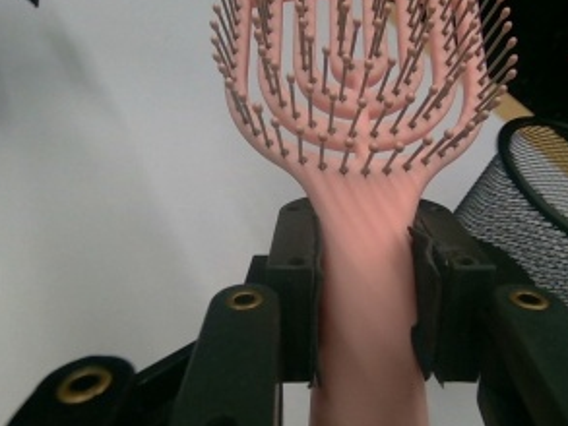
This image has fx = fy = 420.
<question>What is the distance between the point at (470, 119) and the point at (210, 153), measured point to point in inches? Return JSON.</question>
<answer>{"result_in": 8.2}</answer>
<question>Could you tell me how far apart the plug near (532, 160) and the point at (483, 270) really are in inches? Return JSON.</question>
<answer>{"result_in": null}</answer>
<question>depth check: the point at (192, 310) beyond the brush handle? Return JSON.</question>
<answer>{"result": true}</answer>
